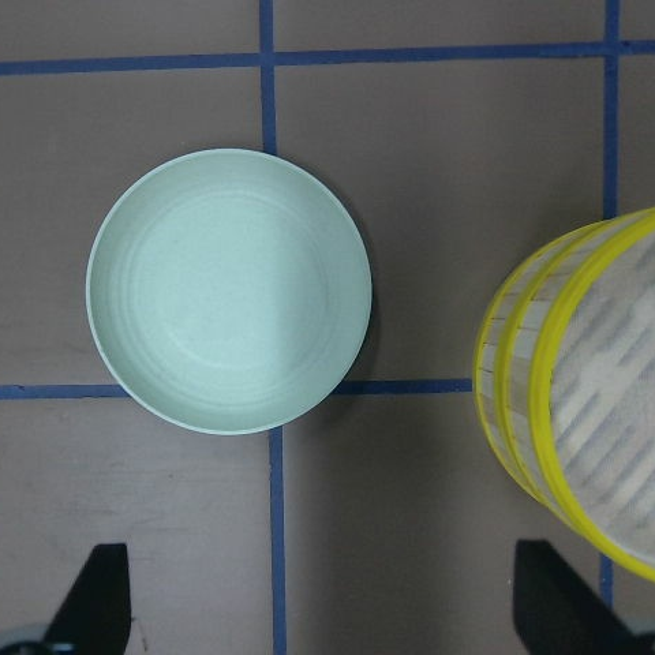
Question: fingertips to the plate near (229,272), forward component along the tool axis only in centimeters? Number only.
Answer: 31.2

Question: Is the plate on the gripper's right or left side?
Answer: left

